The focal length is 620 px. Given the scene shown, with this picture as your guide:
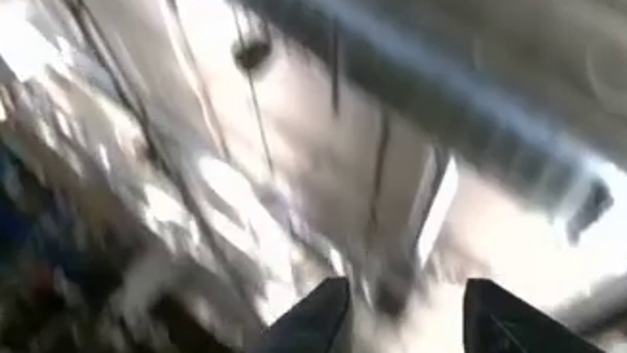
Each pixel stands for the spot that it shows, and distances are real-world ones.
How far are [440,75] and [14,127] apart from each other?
163.78 inches

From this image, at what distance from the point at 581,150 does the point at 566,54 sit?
31.6 cm

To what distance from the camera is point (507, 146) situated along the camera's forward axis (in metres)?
1.973

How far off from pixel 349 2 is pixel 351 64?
0.280 metres

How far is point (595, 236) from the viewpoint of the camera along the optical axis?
6.358 feet

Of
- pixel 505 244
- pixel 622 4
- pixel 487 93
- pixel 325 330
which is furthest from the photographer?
pixel 505 244

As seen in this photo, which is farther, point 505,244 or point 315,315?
point 505,244

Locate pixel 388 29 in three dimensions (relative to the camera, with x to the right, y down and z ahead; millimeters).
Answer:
(245, -473, 2018)

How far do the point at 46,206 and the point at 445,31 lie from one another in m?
4.500

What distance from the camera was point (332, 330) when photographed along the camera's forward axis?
0.266ft

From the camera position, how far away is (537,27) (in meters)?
1.582

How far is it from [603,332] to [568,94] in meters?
0.830

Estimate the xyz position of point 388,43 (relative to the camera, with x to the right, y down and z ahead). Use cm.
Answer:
(25.1, -44.0, 206.4)

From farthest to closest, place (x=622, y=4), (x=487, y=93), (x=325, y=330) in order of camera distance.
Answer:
(x=487, y=93)
(x=622, y=4)
(x=325, y=330)

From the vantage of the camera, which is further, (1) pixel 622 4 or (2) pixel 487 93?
(2) pixel 487 93

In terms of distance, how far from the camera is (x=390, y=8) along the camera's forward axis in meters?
1.945

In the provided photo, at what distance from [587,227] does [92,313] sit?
14.777 ft

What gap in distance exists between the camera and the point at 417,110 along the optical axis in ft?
7.254

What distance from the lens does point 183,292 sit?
573.9 cm

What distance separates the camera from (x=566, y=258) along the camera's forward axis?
2.134 metres

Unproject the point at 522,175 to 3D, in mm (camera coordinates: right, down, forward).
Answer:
(693, -3, 2011)

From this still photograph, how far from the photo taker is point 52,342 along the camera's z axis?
5150 mm
